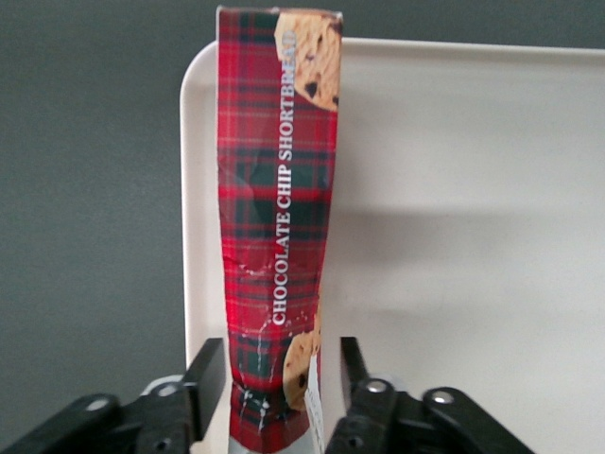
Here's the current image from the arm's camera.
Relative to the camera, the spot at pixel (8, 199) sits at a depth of 7.6 in.
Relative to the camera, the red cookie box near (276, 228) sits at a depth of 5.0 in.
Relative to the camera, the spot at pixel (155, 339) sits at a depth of 8.1 in.
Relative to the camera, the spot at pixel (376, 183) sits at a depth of 8.0 in.
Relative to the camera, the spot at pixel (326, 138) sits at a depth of 4.9 in.
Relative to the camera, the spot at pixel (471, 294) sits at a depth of 8.4 in.
